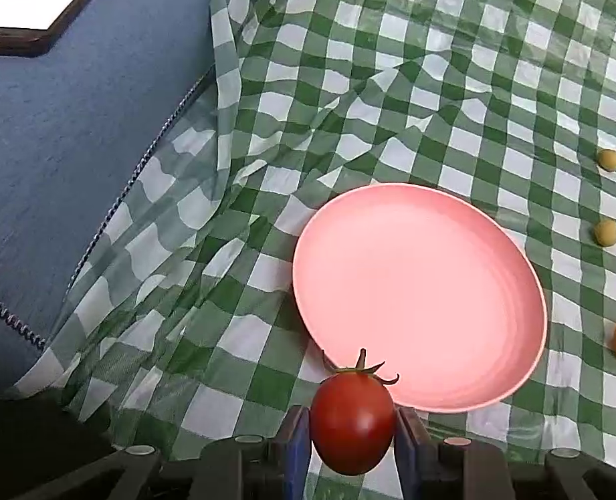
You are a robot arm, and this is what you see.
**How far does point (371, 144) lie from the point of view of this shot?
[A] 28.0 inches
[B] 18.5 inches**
[B] 18.5 inches

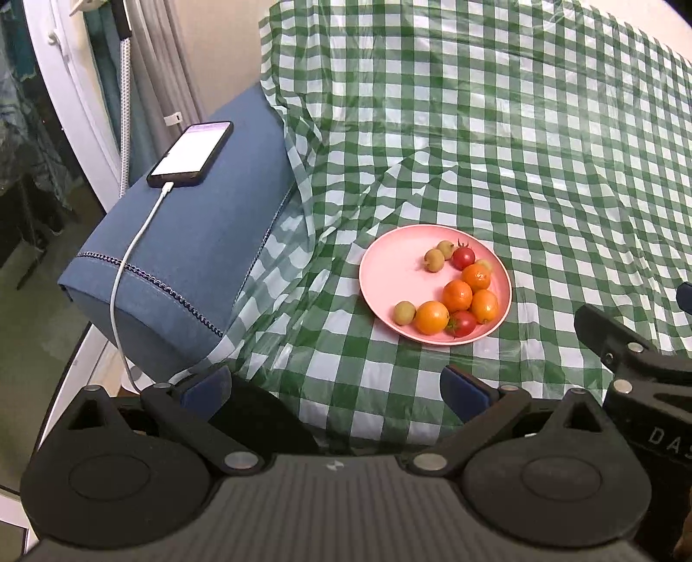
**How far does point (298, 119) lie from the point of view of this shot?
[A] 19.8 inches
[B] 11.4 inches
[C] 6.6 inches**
[A] 19.8 inches

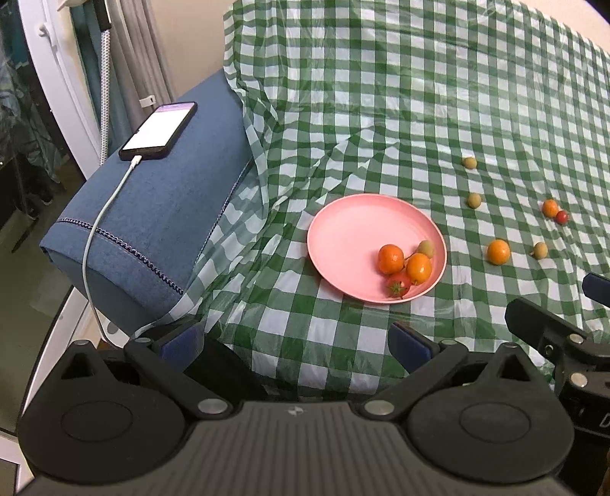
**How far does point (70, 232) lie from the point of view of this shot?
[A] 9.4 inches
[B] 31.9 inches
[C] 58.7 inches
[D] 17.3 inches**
[A] 9.4 inches

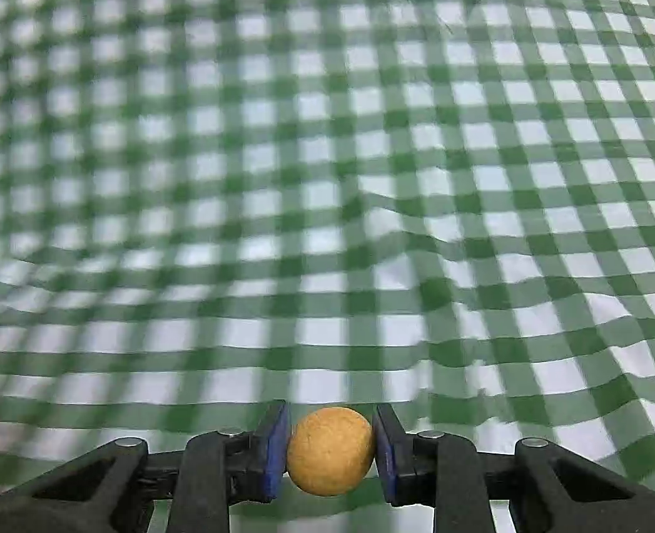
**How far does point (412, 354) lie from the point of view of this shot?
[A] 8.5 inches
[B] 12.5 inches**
[B] 12.5 inches

